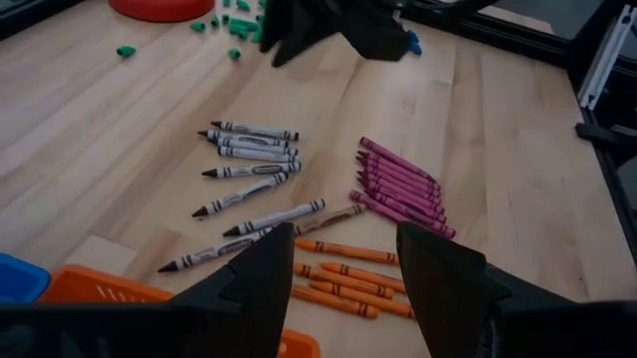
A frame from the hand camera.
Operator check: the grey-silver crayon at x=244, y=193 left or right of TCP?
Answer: left
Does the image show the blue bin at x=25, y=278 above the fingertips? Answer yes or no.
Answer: No
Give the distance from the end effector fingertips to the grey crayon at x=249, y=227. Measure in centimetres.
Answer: 17.5
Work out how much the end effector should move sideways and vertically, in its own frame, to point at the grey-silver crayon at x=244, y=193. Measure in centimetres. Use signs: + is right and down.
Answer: -7.9, 5.3
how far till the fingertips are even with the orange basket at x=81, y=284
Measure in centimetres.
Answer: 5.2
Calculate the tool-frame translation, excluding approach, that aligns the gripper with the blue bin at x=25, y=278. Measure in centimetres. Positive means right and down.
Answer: -17.2, 5.5
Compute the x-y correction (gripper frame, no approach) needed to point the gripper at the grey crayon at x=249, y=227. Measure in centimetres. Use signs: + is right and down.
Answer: -7.0, 7.2
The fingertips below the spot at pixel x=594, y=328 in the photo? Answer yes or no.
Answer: No
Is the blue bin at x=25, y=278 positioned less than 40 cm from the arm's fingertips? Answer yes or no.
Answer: Yes
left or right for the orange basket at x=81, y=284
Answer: left
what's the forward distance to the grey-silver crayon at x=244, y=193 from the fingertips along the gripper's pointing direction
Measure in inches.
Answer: 6.8
